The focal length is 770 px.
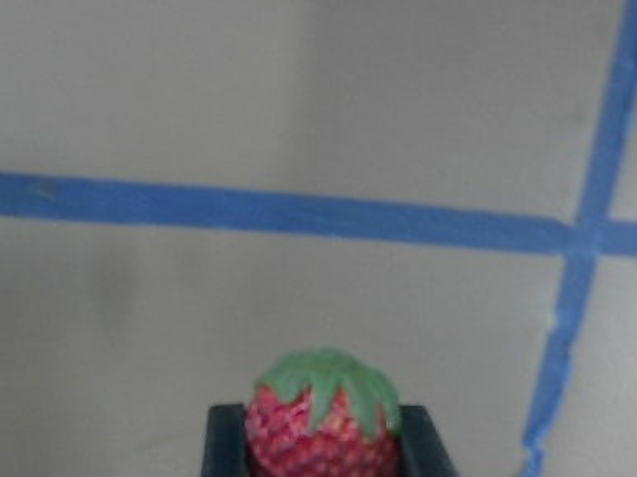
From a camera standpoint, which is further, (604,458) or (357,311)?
(604,458)

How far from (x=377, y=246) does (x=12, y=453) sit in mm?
103

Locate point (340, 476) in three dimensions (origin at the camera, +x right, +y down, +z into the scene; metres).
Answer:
(0.004, 0.039, 0.125)

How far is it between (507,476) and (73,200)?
14.6 cm

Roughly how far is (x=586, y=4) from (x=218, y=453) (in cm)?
13.8

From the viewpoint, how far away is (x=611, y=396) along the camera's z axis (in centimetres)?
22.8

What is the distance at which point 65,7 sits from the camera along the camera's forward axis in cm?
15.8

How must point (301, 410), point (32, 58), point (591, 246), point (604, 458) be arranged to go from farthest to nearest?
point (604, 458) → point (591, 246) → point (32, 58) → point (301, 410)

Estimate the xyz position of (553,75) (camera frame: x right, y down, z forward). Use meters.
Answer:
(0.057, -0.040, 0.194)

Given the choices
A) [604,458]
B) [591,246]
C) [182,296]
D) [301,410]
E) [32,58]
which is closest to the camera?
[301,410]

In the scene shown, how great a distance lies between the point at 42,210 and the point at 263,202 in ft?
0.165

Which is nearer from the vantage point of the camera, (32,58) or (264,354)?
(32,58)

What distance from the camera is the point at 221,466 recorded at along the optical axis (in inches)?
4.75

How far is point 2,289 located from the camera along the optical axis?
17.1cm

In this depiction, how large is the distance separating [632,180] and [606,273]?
2.6 cm

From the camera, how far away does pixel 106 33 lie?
0.531ft

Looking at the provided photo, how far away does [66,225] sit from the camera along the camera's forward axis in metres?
0.171

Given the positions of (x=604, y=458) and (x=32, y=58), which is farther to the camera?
(x=604, y=458)

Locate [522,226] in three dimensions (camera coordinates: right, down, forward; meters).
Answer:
(0.052, -0.003, 0.203)

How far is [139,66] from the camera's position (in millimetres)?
166

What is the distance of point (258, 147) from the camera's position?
0.178m

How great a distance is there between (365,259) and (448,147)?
1.33 inches

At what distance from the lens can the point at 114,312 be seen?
0.589 ft
